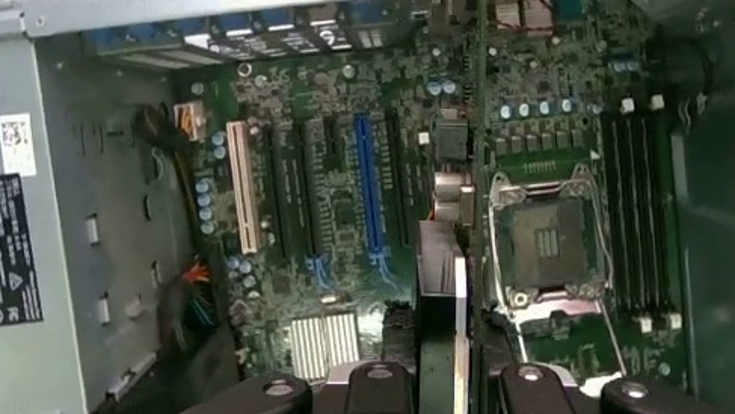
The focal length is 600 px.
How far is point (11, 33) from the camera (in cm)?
24.2
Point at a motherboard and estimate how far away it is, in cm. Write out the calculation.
Position in the image: (334, 150)
Edge pixels: (198, 219), (670, 184)
Size in the image = √((670 − 198)² + (219 − 184)²) = 473 px
True size ≈ 31.8 cm
Depth = focal length × true size ÷ size in the image = 600 × 31.8 ÷ 473 = 40.3 cm
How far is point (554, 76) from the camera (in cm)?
40.0
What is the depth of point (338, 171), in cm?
39.8
